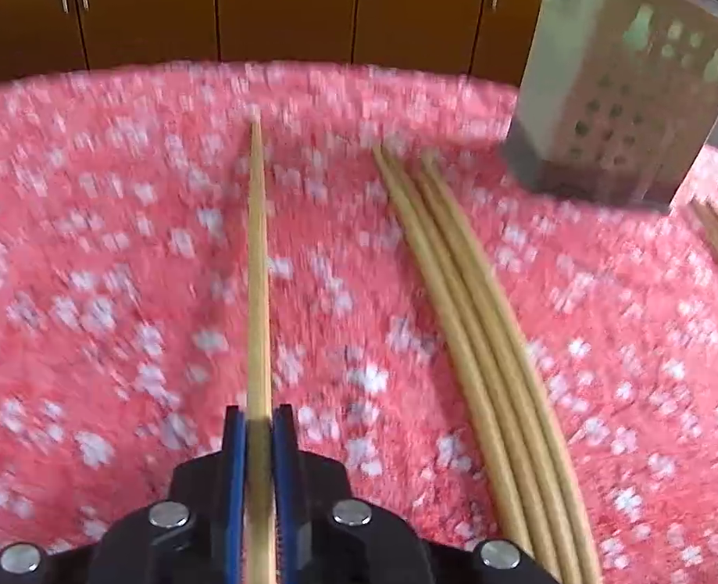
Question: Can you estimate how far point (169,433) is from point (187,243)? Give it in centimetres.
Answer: 8.8 cm

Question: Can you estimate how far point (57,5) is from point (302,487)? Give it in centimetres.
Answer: 142.3 cm

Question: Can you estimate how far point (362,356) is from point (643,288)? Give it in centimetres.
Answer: 16.4 cm

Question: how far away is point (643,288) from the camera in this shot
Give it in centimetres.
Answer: 22.5 cm

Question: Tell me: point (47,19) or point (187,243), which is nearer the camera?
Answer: Point (187,243)

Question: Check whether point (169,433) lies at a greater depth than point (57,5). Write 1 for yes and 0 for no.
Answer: 0

